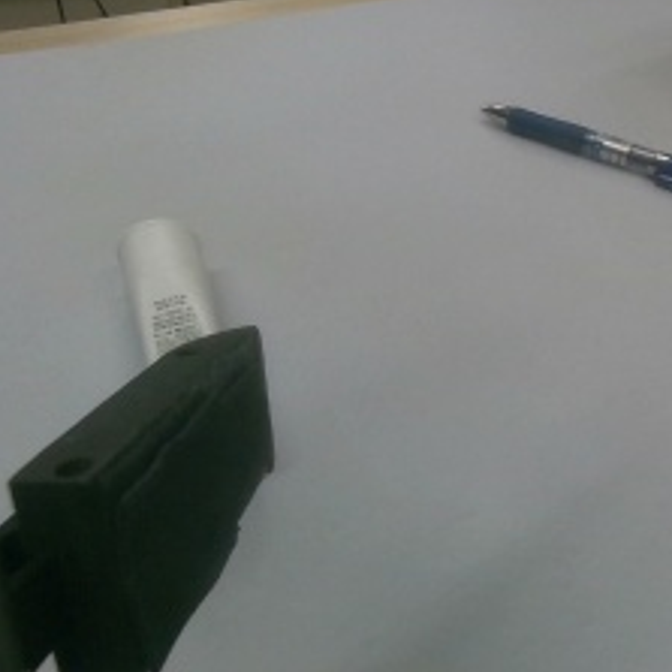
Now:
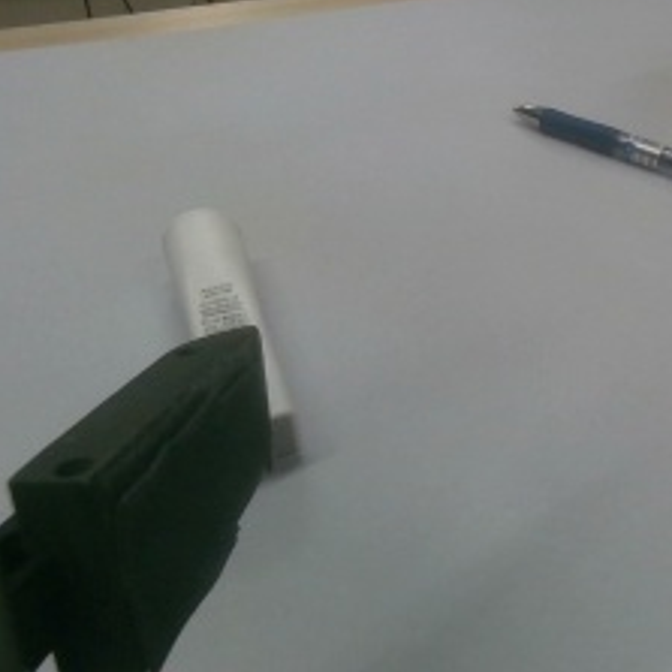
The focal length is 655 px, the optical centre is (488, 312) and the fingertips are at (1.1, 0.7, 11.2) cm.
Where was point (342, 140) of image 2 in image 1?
[308, 143]
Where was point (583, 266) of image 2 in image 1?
[551, 267]
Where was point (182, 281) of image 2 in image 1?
[136, 293]
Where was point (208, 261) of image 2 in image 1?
[162, 272]
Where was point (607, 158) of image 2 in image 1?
[576, 156]
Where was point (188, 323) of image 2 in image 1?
[141, 336]
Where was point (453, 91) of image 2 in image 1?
[422, 92]
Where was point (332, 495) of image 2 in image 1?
[317, 499]
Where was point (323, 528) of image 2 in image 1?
[306, 533]
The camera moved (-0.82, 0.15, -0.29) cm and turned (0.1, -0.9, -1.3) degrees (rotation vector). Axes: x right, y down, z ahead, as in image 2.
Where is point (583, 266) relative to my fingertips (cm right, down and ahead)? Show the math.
Match in image 1: (551, 267)
Lens distortion: small
Without the rotation = (551, 267) rotated by (-0.1, 0.9, 1.3) degrees = (562, 270)
Parallax in x = 562 − 583 = -21 px
Pixels from centre = 562 − 488 = 74 px
Depth = (focal length × move right − pixels from centre × move ahead) ÷ parallax = (655 × (-0.82) − 74 × (-0.29)) ÷ (-21) = (-537.1 − (-21.46)) ÷ (-21) = -515.64 ÷ (-21) = 24.6 cm
Right of the camera = (x − centre x) × depth ÷ focal length = (583 − 488) × 24.6 ÷ 655 = 3.6 cm
Down from the camera = (y − centre y) × depth ÷ focal length = (266 − 312) × 24.6 ÷ 655 = -1.7 cm
Offset = (right, down, depth) − fingertips = (3.6, -1.7, 24.6) − (1.1, 0.7, 11.2) = (2.5, -2.4, 13.4) cm
Between the fingers? no
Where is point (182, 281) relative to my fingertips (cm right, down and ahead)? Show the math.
Match in image 1: (136, 293)
Lens distortion: small
Without the rotation = (136, 293) rotated by (-0.1, 0.9, 1.3) degrees = (150, 286)
Parallax in x = 150 − 182 = -32 px
Pixels from centre = 150 − 488 = -338 px
Depth = (focal length × move right − pixels from centre × move ahead) ÷ parallax = (655 × (-0.82) − (-338) × (-0.29)) ÷ (-32) = (-537.1 − 98.02) ÷ (-32) = -635.12 ÷ (-32) = 19.8 cm
Right of the camera = (x − centre x) × depth ÷ focal length = (182 − 488) × 19.8 ÷ 655 = -9.3 cm
Down from the camera = (y − centre y) × depth ÷ focal length = (281 − 312) × 19.8 ÷ 655 = -0.9 cm
Offset = (right, down, depth) − fingertips = (-9.3, -0.9, 19.8) − (1.1, 0.7, 11.2) = (-10.4, -1.6, 8.6) cm
Between the fingers? no
